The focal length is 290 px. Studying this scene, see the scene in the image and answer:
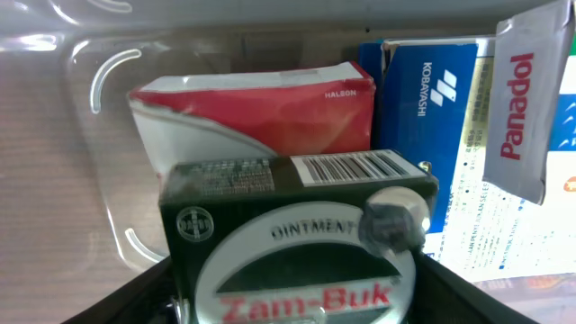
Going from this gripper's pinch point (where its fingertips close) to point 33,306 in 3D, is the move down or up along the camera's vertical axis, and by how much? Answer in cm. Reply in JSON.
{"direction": "down", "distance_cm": 3.9}

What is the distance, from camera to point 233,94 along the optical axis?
0.262 ft

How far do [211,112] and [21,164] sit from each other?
101 mm

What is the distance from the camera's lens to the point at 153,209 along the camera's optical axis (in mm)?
133

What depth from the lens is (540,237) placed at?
0.119m

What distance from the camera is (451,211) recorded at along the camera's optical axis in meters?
0.109

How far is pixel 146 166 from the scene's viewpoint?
0.412 ft

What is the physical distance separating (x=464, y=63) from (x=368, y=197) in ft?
0.185

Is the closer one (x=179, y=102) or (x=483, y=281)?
(x=179, y=102)

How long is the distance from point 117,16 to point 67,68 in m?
0.028

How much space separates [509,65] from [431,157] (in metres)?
0.034

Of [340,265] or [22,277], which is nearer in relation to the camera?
[340,265]

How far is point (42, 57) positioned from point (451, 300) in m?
0.153

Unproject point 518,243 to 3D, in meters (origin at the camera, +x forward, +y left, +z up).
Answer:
(0.119, -0.094, -0.033)

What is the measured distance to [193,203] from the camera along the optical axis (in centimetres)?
6.1

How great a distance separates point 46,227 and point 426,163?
6.42 inches

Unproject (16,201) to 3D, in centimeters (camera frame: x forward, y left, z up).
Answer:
(12.6, 11.9, -1.7)

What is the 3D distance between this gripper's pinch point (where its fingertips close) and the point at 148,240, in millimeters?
80

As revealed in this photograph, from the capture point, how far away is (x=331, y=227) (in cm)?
6.6

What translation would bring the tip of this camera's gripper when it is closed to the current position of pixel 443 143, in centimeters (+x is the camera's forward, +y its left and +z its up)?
(0.1, -5.2, 4.0)

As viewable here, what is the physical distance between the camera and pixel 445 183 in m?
0.102

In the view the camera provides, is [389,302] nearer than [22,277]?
Yes

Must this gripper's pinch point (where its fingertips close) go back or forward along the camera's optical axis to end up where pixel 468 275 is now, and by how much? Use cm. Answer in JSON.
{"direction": "forward", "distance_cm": 2.9}

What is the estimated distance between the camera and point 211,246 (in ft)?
0.210

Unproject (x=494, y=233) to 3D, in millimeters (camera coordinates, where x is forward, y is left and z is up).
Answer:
(116, -82, -28)

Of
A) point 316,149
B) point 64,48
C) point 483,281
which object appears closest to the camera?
point 316,149

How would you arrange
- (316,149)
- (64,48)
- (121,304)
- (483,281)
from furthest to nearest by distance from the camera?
1. (483,281)
2. (64,48)
3. (316,149)
4. (121,304)
